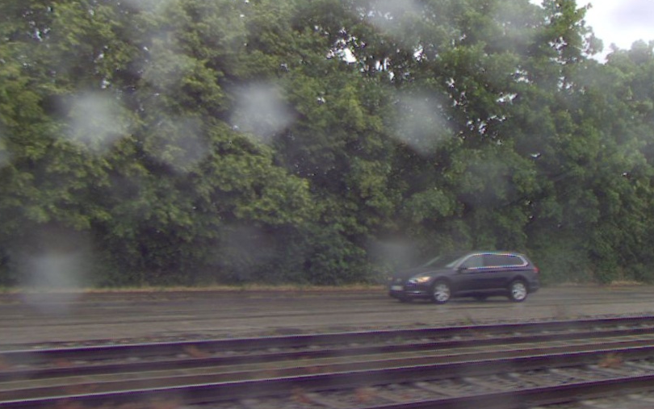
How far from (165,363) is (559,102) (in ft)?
92.9

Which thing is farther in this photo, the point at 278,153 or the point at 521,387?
the point at 278,153

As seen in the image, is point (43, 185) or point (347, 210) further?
point (347, 210)

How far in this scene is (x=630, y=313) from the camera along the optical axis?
1512 centimetres

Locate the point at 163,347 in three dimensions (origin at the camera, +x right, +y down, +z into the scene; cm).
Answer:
(-178, 148, 846)

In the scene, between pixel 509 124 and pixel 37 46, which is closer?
pixel 37 46

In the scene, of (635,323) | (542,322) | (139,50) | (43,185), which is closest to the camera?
(542,322)

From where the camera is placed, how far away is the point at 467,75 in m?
31.1

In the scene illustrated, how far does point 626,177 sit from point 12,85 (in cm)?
2593

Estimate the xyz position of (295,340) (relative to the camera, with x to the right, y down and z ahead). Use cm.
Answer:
(-39, 155, 937)

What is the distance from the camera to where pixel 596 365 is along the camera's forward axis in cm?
899

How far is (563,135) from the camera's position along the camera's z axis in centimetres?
3334

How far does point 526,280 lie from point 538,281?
327 mm

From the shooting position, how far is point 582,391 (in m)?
7.07

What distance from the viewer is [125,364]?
7209 mm

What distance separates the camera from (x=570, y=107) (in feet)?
113

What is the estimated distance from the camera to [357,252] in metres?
29.4

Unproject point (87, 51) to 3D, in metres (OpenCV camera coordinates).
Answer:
(-7.91, -4.84, 25.89)

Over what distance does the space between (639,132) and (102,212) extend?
25.8m

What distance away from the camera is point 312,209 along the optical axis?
1122 inches

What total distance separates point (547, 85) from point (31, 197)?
20.5 metres

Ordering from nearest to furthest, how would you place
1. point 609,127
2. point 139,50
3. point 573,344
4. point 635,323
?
1. point 573,344
2. point 635,323
3. point 139,50
4. point 609,127

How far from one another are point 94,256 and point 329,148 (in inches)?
362
